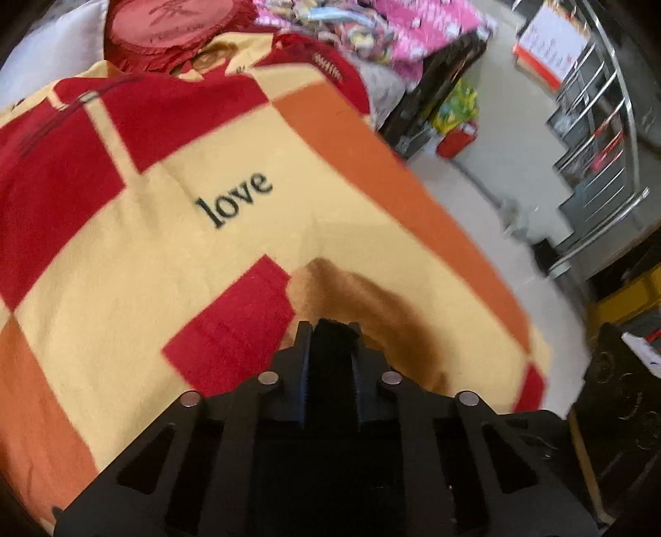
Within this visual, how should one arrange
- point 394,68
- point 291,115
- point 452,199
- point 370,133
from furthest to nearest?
point 452,199 > point 394,68 > point 370,133 > point 291,115

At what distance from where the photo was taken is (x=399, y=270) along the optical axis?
183mm

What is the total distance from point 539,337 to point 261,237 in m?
0.303

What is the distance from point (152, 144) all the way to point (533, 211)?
6.211 ft

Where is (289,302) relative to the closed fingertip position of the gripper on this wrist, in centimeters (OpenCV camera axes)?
(-2.2, -1.6, 1.8)

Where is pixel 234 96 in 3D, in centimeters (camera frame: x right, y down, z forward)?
(-7.6, -14.3, 16.3)

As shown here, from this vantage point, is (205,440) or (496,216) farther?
(496,216)

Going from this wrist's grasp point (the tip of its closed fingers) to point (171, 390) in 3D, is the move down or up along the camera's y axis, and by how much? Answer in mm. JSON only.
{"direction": "down", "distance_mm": 28}

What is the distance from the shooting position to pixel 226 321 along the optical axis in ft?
0.431

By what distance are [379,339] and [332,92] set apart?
24.0 cm

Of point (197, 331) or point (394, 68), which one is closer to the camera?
point (197, 331)

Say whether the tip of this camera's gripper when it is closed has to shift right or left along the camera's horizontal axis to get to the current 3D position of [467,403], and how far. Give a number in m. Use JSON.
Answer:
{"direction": "right", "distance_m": 0.045}

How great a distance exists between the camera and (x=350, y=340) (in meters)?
0.109

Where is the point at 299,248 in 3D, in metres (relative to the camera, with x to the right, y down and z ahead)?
(-0.018, -0.015, 0.167)

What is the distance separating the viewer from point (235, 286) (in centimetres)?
14.2

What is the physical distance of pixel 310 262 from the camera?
0.540ft

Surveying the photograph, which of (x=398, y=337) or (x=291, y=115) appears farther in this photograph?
(x=291, y=115)

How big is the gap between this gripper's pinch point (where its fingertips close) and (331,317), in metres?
0.024

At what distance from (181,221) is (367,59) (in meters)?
0.615

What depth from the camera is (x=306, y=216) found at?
17.7 centimetres

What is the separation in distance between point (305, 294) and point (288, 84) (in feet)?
0.647

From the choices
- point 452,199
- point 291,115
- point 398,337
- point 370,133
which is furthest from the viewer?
point 452,199

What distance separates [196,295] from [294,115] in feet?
0.560

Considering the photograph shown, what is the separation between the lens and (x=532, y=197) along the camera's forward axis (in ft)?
3.957

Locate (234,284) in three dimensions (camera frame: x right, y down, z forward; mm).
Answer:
(-54, 8, 142)

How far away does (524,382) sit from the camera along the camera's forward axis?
0.170 metres

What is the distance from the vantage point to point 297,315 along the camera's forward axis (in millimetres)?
147
